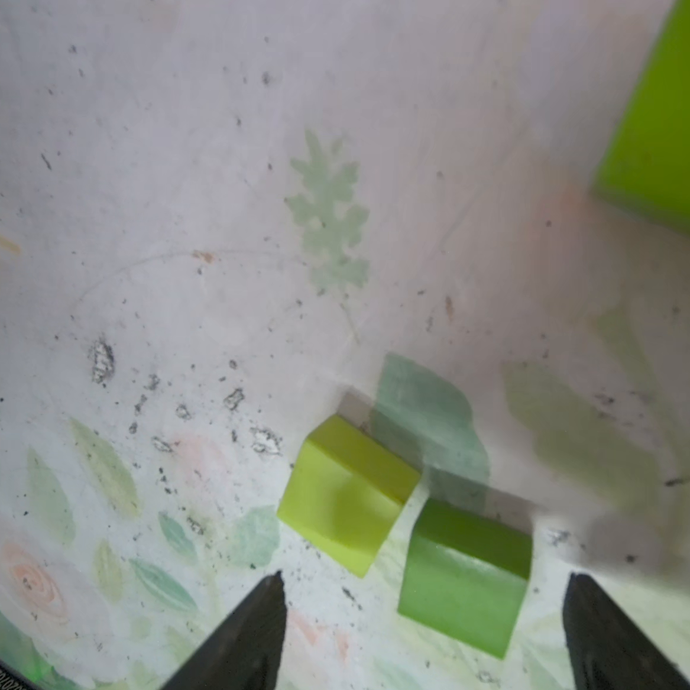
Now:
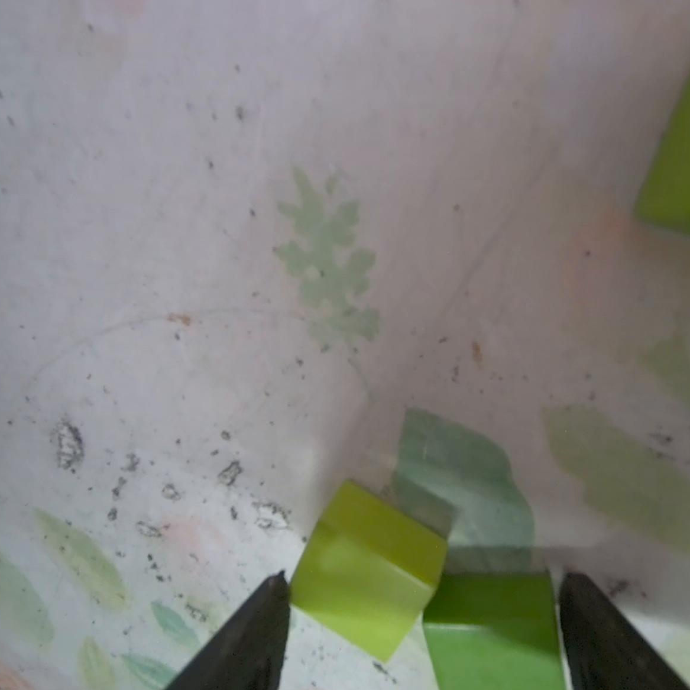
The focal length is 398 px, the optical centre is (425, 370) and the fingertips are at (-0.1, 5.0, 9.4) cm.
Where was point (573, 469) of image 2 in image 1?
[526, 420]
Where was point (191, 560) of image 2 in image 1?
[195, 476]
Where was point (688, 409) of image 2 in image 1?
[629, 374]
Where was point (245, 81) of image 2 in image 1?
[272, 51]
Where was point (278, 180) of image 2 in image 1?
[293, 139]
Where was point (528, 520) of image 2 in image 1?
[484, 465]
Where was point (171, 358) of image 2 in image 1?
[193, 290]
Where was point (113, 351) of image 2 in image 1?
[146, 280]
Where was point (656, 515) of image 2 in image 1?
[596, 471]
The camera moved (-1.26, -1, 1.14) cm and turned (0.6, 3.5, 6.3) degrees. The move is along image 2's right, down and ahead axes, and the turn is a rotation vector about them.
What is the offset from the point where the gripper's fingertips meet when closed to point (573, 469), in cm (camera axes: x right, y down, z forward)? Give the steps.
Match in image 1: (526, 420)
Lens distortion: small
With the camera's turn undone = (526, 420) rotated by (-0.6, -3.5, -6.3) degrees = (506, 414)
Shift in x = 506 - 573 = -67 px
Pixels from centre = 506 - 425 = 81 px
Depth = (focal length × move right - pixels from centre × move ahead) / shift = (398 × (-1.26) - 81 × 1.14) / (-67) = (-501.48 - 92.34) / (-67) = -593.82 / (-67) = 8.9 cm
Right of the camera ≈ 3.3 cm
Down from the camera ≈ 2.0 cm
Offset = (right, down, depth) - fingertips = (3.3, 2.0, 8.9) - (-0.1, 5.0, 9.4) = (3.4, -3.0, -0.5) cm
Between the fingers? no
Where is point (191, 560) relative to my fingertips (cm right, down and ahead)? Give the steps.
Match in image 1: (195, 476)
Lens distortion: small
With the camera's turn undone = (195, 476) rotated by (-0.6, -3.5, -6.3) degrees = (175, 512)
Shift in y = 512 - 560 = -48 px
Pixels from centre = 512 - 370 = 142 px
Depth = (focal length × move down - pixels from centre × move ahead) / shift = (398 × (-1) - 142 × 1.14) / (-48) = (-398 - 161.88) / (-48) = -559.88 / (-48) = 11.7 cm
Right of the camera ≈ -6.9 cm
Down from the camera ≈ 5.2 cm
Offset = (right, down, depth) - fingertips = (-6.9, 5.2, 11.7) - (-0.1, 5.0, 9.4) = (-6.8, 0.2, 2.3) cm
Between the fingers? no
